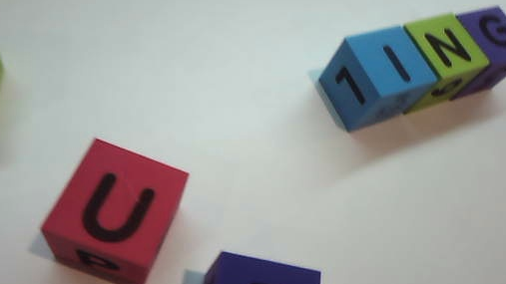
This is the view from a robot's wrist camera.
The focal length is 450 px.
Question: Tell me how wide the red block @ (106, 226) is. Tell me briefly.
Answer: Side to side, the width of the red block @ (106, 226) is about 5 cm.

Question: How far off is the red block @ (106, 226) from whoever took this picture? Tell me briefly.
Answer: Looking through the camera, the red block @ (106, 226) is about 21 cm away.

